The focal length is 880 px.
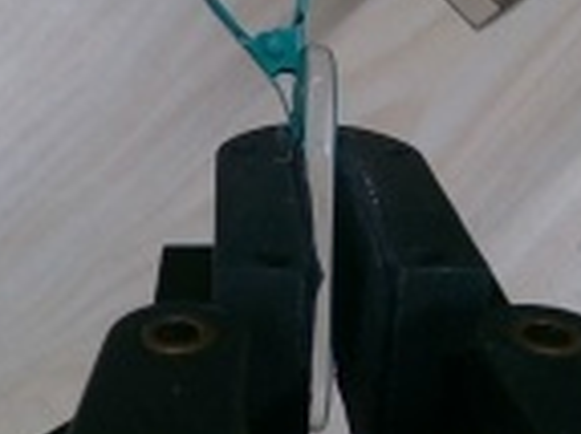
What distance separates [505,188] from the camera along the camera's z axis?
24.5 centimetres

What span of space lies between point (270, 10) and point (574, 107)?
8.8 cm

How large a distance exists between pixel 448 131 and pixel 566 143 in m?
0.03

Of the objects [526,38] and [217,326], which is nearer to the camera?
[217,326]

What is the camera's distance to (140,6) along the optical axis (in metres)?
0.24

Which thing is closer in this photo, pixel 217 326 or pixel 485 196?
pixel 217 326

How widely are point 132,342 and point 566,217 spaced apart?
19.2cm

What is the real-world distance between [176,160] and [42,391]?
2.87 inches

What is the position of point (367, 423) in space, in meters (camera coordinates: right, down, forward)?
(0.008, 0.021, 0.088)

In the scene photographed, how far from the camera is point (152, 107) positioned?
0.789 ft

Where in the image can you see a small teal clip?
(274,38)

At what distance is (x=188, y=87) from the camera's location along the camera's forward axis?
0.791 feet

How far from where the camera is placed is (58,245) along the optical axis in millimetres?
238

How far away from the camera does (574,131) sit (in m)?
0.25

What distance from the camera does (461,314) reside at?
8.3 cm

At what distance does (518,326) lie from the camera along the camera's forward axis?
0.08 metres

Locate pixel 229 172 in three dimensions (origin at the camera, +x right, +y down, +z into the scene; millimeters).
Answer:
(-7, -5, 101)
